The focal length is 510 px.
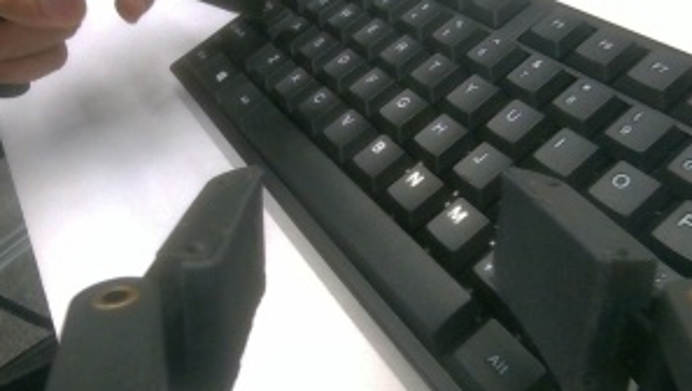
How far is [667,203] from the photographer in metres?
0.137

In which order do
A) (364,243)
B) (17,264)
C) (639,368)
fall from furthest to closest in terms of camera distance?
(17,264), (364,243), (639,368)

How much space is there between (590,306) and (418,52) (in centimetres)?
14.1

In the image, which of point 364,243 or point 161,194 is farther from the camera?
point 161,194

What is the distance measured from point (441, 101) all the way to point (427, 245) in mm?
56

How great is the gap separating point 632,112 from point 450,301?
7.9 cm

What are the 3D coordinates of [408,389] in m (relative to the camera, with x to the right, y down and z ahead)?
(0.017, 0.054, 0.143)

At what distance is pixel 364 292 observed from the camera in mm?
150

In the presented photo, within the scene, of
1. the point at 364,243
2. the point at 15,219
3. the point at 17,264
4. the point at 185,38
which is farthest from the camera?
the point at 15,219

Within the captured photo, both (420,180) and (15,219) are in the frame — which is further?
(15,219)

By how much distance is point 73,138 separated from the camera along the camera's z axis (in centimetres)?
25.7

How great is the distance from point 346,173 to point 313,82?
0.048 meters

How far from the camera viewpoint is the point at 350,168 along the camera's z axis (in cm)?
17.5

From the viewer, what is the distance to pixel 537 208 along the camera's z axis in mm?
85

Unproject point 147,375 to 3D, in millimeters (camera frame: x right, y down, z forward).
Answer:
(-20, 18, 51)

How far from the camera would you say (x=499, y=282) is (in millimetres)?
101

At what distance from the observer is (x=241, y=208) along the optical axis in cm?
8.2

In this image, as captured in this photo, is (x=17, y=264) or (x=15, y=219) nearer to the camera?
(x=17, y=264)

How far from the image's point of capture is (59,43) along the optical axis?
0.216m

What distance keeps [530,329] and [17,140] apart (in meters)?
0.285

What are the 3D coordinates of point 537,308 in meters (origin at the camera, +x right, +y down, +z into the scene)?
(0.032, 0.019, 0.087)

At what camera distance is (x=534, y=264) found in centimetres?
8.7

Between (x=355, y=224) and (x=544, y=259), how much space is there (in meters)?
0.081
